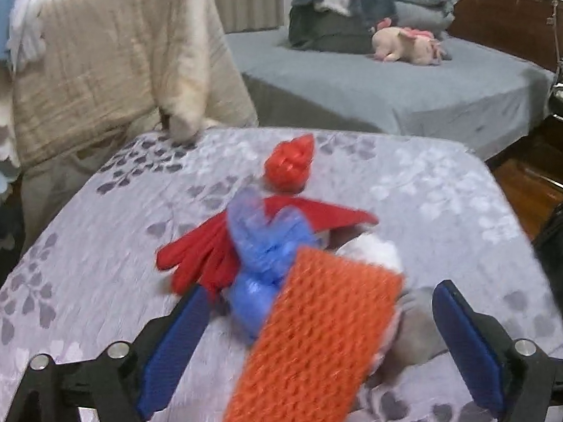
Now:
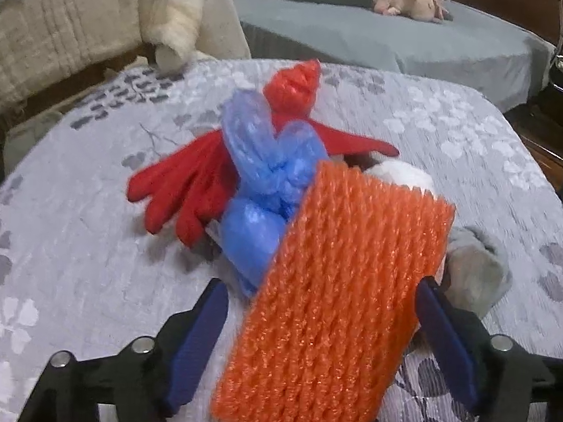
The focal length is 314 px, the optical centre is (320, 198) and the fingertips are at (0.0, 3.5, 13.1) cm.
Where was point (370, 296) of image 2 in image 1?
[334, 345]
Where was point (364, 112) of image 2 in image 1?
[354, 179]
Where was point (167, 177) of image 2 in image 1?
[188, 251]
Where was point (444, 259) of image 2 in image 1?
[397, 316]
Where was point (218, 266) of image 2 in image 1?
[230, 320]
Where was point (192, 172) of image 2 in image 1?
[207, 249]
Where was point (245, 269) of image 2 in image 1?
[249, 325]
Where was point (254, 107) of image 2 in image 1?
[251, 204]
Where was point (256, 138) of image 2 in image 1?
[253, 229]
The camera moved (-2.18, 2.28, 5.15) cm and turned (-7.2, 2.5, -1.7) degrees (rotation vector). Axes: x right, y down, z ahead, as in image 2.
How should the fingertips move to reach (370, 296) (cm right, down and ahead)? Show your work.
Same point in image 1: (334, 345)
Lens distortion: large, but it has little effect on this depth
Corrected for the turn = (334, 345) rotated by (7.2, -2.5, 1.7) degrees = (316, 299)
Disparity in x = 316 - 370 = -54 px
Pixels from centre = 316 - 320 = -4 px
Depth = (focal length × move right - pixels from centre × move ahead) / disparity = (314 × (-2.18) - (-4) × 5.15) / (-54) = (-684.52 - (-20.6)) / (-54) = -663.92 / (-54) = 12.3 cm
Right of the camera ≈ 2.0 cm
Down from the camera ≈ 4.0 cm
From the fingertips = (right, down, depth) - fingertips = (2.0, 4.0, 12.3) - (0.0, 3.5, 13.1) = (2.0, 0.5, -0.8) cm
Would the fingertips close on that exact spot? maybe
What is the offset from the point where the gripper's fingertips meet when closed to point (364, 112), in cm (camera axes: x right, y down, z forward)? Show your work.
Same point in image 1: (354, 179)
Lens distortion: too large to triangulate
Depth by eye ≈ 32.2 cm
Right of the camera ≈ 4.7 cm
Down from the camera ≈ -9.2 cm
From the fingertips = (right, down, depth) - fingertips = (4.7, -9.2, 32.2) - (0.0, 3.5, 13.1) = (4.7, -12.7, 19.1) cm
Would the fingertips close on that exact spot? no
